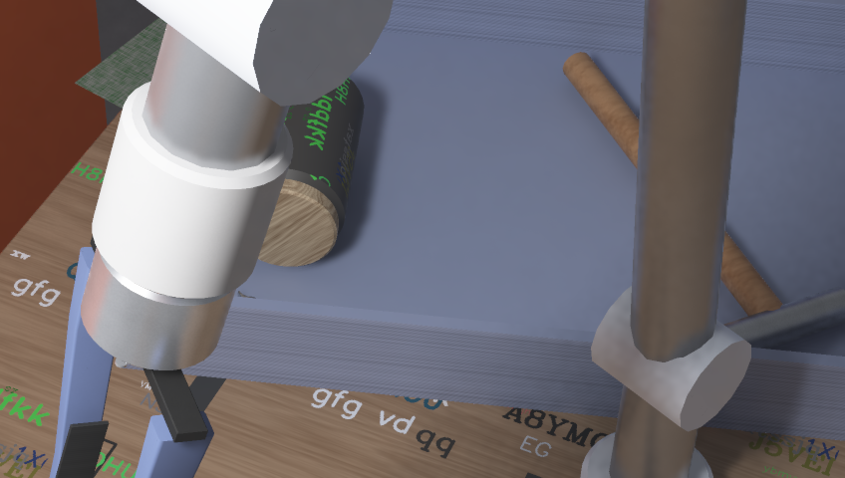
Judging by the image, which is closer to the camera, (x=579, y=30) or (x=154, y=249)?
(x=154, y=249)

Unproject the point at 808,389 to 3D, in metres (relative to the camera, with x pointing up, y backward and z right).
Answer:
(-0.102, -1.420, 0.261)

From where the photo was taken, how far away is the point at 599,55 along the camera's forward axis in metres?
1.732

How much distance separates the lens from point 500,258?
1561mm

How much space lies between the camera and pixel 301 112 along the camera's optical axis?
5.054ft

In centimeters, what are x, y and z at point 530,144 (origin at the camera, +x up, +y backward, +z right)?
(7.4, -165.1, 8.5)

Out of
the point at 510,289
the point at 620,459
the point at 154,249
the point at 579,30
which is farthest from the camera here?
the point at 579,30

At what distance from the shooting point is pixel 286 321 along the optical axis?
4.669 ft

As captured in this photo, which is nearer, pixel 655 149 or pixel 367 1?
pixel 367 1

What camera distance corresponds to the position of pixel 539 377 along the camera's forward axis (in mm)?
1439

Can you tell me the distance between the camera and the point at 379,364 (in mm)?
1446

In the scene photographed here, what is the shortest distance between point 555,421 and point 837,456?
195 millimetres

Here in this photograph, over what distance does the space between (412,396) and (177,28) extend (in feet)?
2.488

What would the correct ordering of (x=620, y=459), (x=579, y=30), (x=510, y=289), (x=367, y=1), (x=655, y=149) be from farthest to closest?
(x=579, y=30)
(x=510, y=289)
(x=620, y=459)
(x=655, y=149)
(x=367, y=1)

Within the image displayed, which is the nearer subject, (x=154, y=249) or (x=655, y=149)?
(x=154, y=249)

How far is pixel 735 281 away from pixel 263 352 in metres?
0.349

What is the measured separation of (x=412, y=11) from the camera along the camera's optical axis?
1.724m

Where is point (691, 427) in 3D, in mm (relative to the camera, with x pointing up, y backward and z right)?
(-116, -1285, 164)

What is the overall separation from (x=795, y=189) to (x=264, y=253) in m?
0.418

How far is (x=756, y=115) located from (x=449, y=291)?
322mm

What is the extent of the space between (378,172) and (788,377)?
37.8cm

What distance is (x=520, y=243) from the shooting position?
5.162 feet

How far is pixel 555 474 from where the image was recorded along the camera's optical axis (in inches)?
56.03
